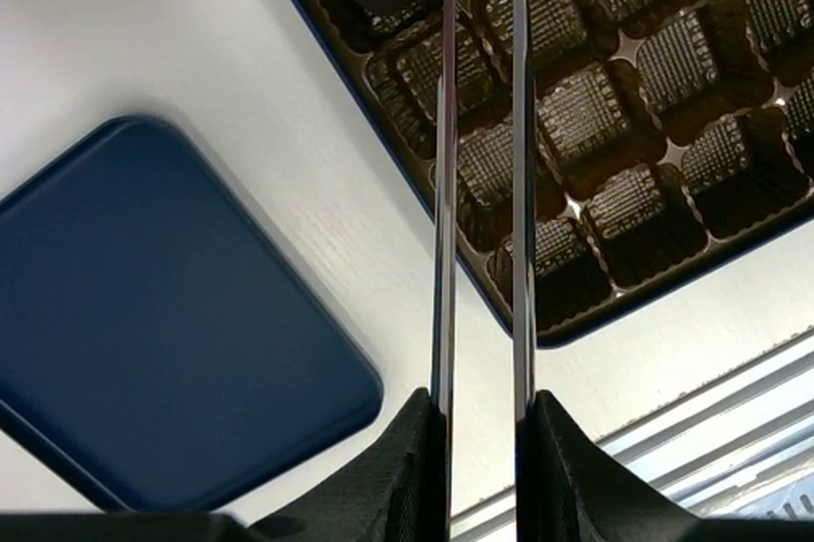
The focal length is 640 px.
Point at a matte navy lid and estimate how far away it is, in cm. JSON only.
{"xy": [159, 356], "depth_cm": 32.9}
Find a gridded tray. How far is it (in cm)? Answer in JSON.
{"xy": [733, 83], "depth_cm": 25.1}
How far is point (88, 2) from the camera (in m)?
0.253
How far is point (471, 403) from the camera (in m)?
0.349
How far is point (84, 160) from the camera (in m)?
0.280
